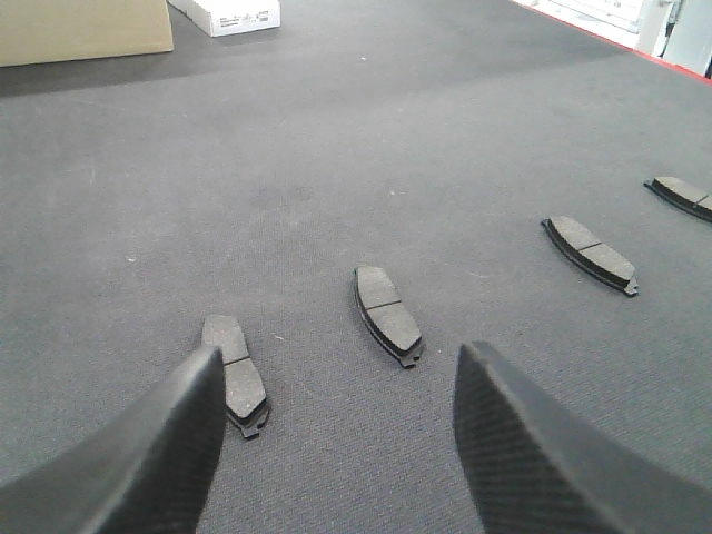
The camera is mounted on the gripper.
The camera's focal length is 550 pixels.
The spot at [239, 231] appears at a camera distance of 546 mm.
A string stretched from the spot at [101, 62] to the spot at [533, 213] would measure 718 mm.
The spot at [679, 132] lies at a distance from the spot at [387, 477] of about 636 mm.
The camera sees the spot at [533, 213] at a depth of 580 mm.
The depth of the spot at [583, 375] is 416 mm.
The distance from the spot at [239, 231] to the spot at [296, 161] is 149 mm.
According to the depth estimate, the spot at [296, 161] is 658 mm from the camera.
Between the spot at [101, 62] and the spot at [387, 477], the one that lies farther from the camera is the spot at [101, 62].
